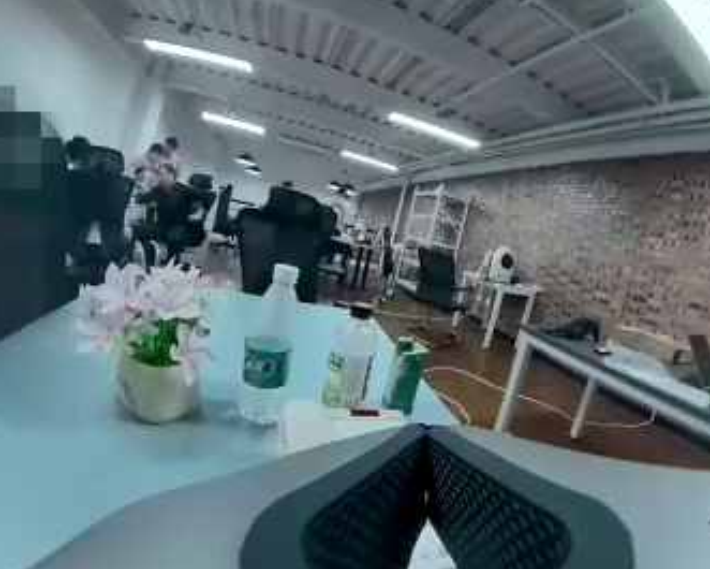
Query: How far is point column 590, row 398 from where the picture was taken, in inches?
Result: Point column 590, row 398 sits 63.0 inches from the camera.
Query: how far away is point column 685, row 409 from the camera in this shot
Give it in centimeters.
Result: Point column 685, row 409 sits 66.0 centimeters from the camera.
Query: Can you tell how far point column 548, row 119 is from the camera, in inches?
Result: Point column 548, row 119 sits 107.9 inches from the camera.
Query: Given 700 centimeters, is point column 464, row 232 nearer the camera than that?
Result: Yes.
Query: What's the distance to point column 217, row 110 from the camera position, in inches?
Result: Seen from the camera, point column 217, row 110 lies at a depth of 180.6 inches.
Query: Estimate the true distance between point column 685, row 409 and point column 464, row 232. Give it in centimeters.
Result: The segment joining point column 685, row 409 and point column 464, row 232 has a length of 433.1 centimeters.
